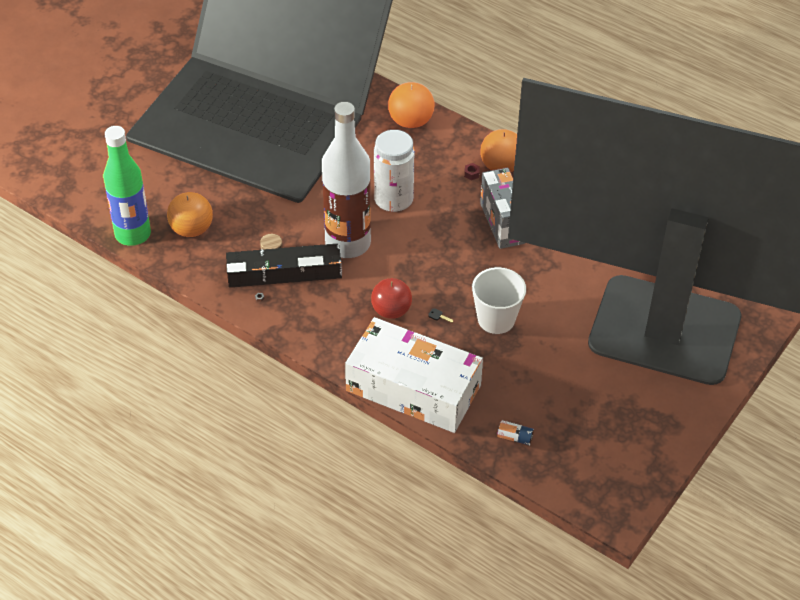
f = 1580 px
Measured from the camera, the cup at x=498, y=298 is 2.53 metres away.
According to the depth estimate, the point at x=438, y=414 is 2.37 metres from the camera.
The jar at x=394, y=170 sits 2.59 metres from the camera.
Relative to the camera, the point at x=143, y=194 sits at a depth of 2.57 metres.
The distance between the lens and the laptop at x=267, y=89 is 2.85 metres.
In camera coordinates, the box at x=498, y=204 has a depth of 2.59 metres.
